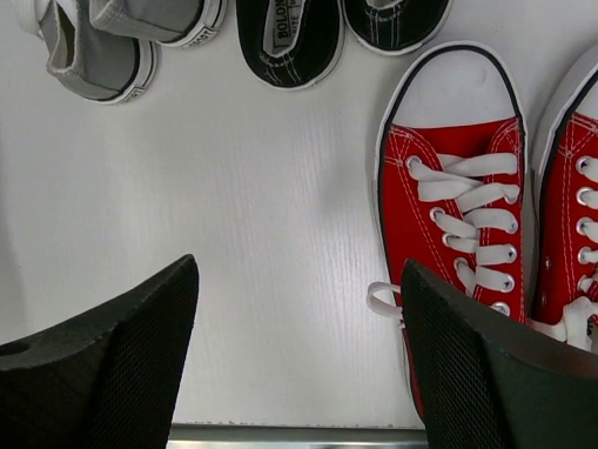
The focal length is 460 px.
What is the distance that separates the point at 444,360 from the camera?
0.10 m

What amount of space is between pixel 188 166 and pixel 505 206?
0.21 meters

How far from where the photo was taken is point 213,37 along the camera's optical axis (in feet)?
1.00

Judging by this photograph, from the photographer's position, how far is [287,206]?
32.0cm

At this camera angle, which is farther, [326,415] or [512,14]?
[326,415]

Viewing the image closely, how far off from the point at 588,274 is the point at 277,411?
23.1cm

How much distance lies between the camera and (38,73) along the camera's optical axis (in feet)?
1.11

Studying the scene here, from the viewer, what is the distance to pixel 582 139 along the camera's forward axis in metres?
0.24

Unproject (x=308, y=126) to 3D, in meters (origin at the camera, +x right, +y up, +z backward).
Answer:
(0.006, 0.066, -0.307)

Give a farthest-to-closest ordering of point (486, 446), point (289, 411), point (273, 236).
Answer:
point (289, 411), point (273, 236), point (486, 446)

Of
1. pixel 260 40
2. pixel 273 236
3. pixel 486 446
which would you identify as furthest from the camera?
pixel 273 236

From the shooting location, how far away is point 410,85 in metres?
0.26

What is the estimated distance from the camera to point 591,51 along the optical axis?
24.6cm

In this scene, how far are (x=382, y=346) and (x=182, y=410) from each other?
0.546 ft

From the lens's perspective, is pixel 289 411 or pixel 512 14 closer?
pixel 512 14

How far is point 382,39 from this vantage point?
0.25 m

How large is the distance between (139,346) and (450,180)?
0.649ft

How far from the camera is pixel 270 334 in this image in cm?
33.9

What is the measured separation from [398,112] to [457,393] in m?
0.20

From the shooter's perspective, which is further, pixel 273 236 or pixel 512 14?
pixel 273 236

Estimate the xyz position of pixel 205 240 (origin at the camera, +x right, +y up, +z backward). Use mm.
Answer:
(-68, -11, -336)

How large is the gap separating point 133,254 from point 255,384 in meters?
0.13

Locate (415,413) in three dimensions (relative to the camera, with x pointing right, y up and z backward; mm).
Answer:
(83, -134, -329)
